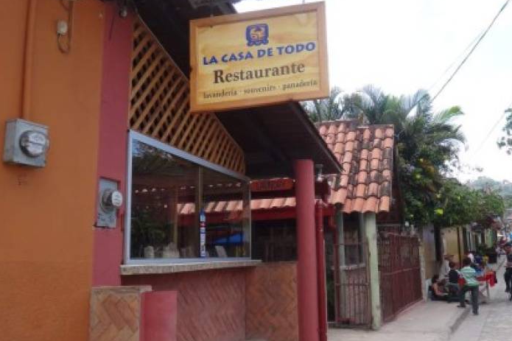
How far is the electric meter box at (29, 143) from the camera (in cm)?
336.9
